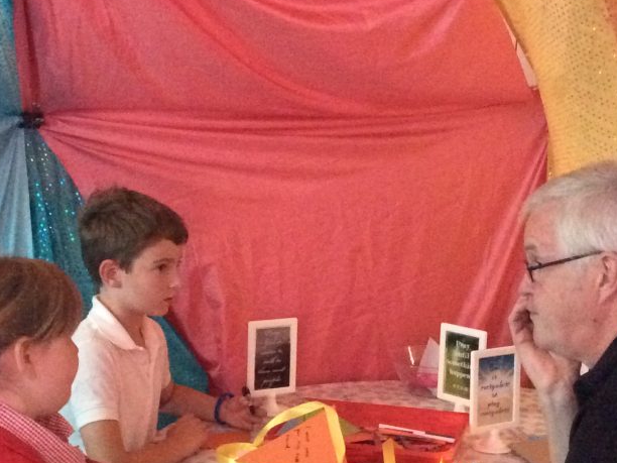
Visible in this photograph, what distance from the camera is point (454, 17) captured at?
2.73 meters

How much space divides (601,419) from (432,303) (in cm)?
160

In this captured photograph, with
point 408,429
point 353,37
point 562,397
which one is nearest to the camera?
point 562,397

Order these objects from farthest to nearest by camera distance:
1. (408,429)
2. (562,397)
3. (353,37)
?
(353,37) → (408,429) → (562,397)

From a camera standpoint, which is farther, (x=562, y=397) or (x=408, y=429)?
(x=408, y=429)

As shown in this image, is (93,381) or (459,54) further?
(459,54)

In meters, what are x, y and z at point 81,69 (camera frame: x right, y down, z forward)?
(-0.57, -0.41, 2.43)

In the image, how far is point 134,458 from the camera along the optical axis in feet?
6.50

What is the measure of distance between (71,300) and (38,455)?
10.0 inches

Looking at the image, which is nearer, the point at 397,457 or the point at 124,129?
the point at 397,457

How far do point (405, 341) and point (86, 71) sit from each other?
3.99ft

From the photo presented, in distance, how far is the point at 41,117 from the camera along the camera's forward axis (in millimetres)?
2449

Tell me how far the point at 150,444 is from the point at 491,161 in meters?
1.39

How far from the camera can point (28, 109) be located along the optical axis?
243cm

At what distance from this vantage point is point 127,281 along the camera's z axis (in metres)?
2.21

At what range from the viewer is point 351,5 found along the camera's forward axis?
104 inches

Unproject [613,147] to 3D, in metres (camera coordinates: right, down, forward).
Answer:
(0.82, -0.22, 2.63)

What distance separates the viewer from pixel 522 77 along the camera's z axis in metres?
2.88

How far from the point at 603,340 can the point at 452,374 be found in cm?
90

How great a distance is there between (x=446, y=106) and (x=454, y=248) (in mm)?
426

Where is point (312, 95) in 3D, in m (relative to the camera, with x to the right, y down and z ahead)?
(0.01, -0.37, 2.68)

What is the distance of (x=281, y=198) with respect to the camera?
8.94ft

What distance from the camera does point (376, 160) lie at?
2828 millimetres
